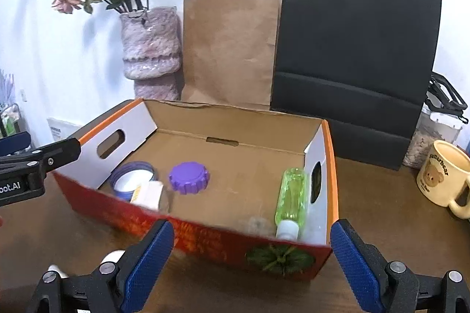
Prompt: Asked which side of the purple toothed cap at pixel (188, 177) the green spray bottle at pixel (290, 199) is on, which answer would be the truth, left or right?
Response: right

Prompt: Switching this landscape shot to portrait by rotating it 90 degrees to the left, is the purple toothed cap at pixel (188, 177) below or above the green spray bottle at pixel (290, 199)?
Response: below

